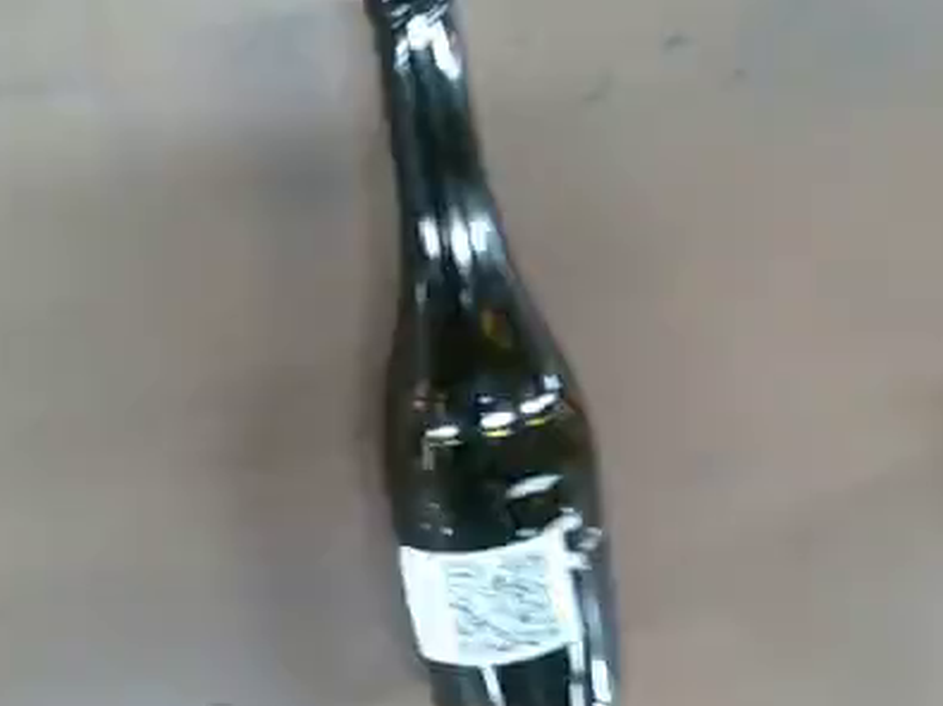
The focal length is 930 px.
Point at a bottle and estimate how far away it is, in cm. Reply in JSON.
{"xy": [490, 463], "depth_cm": 33.8}
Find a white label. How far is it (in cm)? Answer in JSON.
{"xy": [485, 607], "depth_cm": 34.9}
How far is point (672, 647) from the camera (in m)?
0.479
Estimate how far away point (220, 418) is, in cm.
38.1
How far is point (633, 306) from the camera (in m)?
0.399
